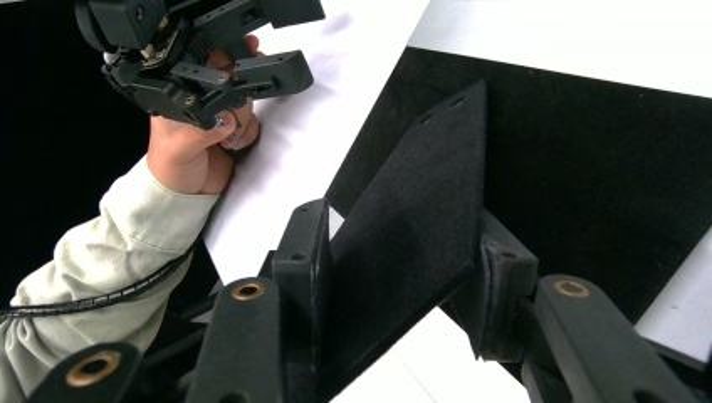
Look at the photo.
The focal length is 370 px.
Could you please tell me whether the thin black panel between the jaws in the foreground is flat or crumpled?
The thin black panel is flat.

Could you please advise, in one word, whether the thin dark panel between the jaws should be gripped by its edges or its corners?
Edges

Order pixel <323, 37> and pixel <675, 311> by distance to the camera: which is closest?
pixel <675, 311>

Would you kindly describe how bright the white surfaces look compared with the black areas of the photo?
The white surfaces are very bright, while the black areas are dark and show little detail.

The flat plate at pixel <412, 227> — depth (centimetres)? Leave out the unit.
9.3

